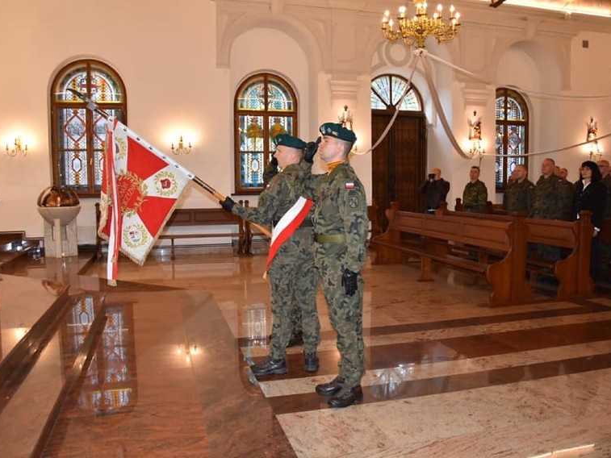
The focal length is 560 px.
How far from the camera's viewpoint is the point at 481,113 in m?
11.3

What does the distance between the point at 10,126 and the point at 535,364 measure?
8687 mm

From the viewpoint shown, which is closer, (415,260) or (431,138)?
(415,260)

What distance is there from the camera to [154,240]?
162 inches

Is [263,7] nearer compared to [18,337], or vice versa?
[18,337]

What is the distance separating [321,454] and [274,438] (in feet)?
0.89

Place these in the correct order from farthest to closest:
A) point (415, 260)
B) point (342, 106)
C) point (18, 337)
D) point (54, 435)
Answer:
point (342, 106)
point (415, 260)
point (18, 337)
point (54, 435)

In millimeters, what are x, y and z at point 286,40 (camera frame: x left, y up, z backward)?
(353, 3591, -10665)

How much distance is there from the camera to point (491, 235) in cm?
596

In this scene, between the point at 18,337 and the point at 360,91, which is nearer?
the point at 18,337

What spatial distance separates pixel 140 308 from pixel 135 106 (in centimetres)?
526

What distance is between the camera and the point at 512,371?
3.76 metres

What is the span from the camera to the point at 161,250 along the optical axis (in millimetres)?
9568

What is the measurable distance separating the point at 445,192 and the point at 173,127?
496 centimetres

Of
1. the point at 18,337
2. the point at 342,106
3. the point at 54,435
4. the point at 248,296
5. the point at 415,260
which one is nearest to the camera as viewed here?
the point at 54,435

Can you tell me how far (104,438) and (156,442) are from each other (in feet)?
0.85

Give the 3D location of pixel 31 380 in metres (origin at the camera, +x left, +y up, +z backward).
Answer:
(1.53, -0.84, -3.12)

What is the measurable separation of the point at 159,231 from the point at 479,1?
939 centimetres

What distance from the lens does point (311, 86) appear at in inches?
421

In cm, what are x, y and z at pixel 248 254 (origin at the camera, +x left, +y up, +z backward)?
(96, -42, -935)

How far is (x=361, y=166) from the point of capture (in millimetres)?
10709

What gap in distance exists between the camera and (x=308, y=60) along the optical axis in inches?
421

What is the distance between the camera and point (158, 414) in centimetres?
298
